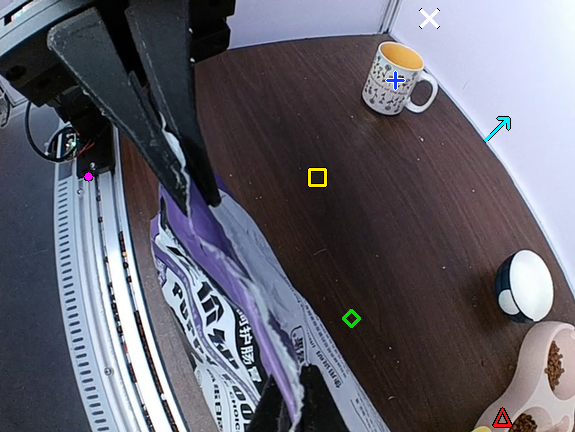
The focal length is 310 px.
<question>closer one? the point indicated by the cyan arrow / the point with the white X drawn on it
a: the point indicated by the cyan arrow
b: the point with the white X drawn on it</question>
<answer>a</answer>
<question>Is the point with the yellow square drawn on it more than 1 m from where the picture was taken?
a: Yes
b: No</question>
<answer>b</answer>
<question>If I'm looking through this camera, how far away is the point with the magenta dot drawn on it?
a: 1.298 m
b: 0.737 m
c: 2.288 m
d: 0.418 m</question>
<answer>d</answer>
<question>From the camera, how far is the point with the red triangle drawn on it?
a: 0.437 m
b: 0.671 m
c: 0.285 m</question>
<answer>c</answer>
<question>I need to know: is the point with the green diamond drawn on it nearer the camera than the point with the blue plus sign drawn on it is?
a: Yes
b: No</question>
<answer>a</answer>
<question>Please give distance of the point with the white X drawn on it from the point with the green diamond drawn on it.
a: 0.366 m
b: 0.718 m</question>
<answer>b</answer>
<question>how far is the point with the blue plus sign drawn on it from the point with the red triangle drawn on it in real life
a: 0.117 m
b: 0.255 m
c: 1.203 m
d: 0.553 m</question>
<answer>d</answer>
